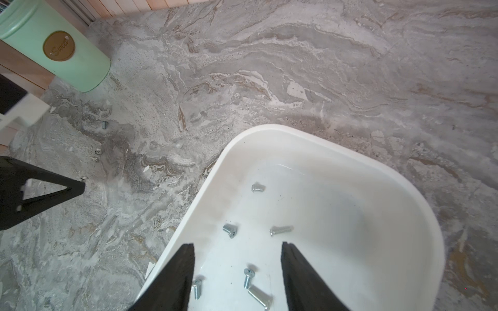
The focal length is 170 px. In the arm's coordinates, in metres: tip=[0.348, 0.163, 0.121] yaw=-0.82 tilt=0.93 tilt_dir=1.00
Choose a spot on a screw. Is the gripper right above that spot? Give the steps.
Screw: at (249, 273)
Going straight down, the gripper lands at: (270, 245)
Error right in the picture ≈ -0.023 m
Error up in the picture ≈ -0.025 m
Picture right, in the arm's axes = (cos(yaw), sin(yaw)) = (cos(-0.82), sin(-0.82)) = (0.682, -0.731)
Picture up, in the arm's axes = (-sin(yaw), cos(yaw)) = (0.731, 0.682)
Move = error right × picture right + error up × picture up = -0.023 × (0.682, -0.731) + (-0.025) × (0.731, 0.682) = (-0.034, 0.000) m
New position = tip + move = (0.348, 0.163) + (-0.034, 0.000) = (0.314, 0.163) m
Distance to move = √((-0.034)² + 0.000²) = 0.034 m
Lined up (within 0.02 m)? 0.034 ≥ 0.02, so no
